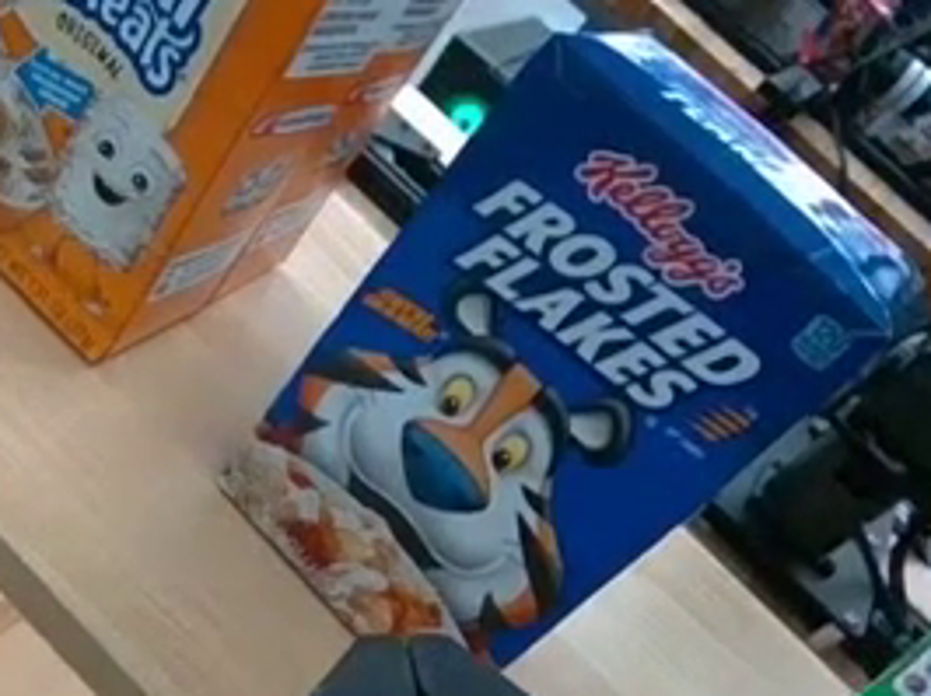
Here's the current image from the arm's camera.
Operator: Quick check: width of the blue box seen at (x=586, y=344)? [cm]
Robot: 7.3cm
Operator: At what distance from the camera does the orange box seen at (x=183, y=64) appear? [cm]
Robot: 21.8cm
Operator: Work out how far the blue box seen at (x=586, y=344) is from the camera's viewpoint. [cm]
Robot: 19.8cm
